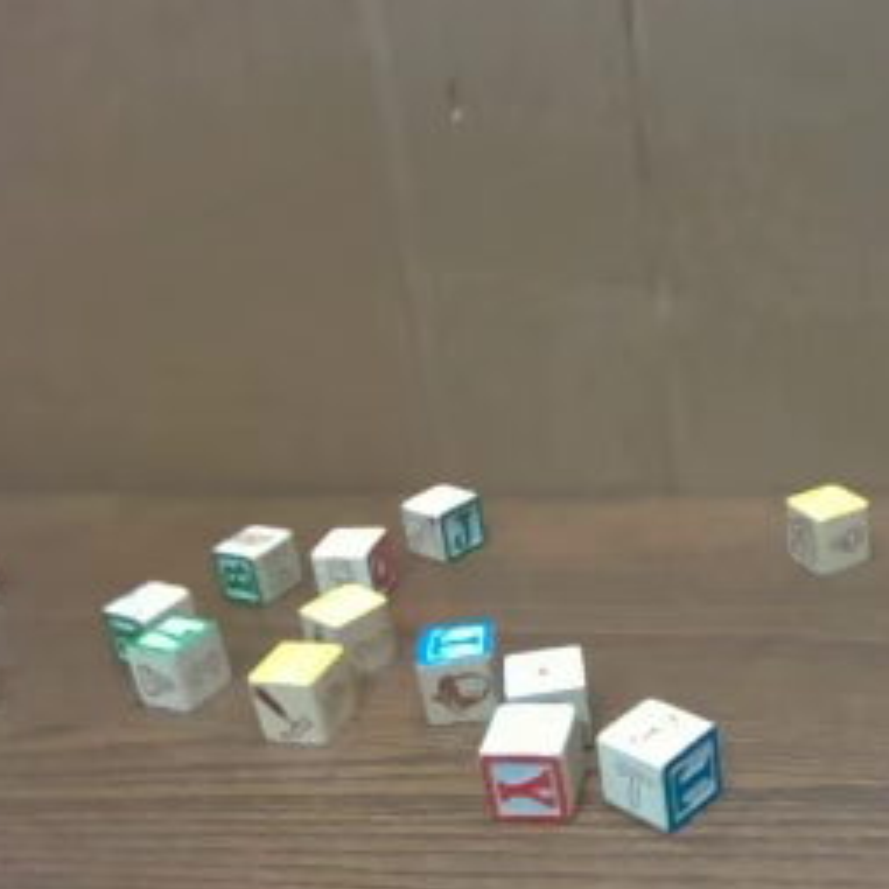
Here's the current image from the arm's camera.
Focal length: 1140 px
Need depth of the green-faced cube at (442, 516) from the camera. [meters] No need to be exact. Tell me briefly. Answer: Looking through the camera, the green-faced cube at (442, 516) is about 0.60m away.
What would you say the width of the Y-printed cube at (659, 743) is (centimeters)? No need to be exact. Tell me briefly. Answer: The true width of the Y-printed cube at (659, 743) is 5cm.
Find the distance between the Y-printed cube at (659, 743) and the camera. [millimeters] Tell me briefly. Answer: From where the picture was taken, the Y-printed cube at (659, 743) is about 384mm away.
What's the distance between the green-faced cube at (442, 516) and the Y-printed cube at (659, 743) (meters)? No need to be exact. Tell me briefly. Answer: Between the green-faced cube at (442, 516) and the Y-printed cube at (659, 743), the distance is 0.25m.
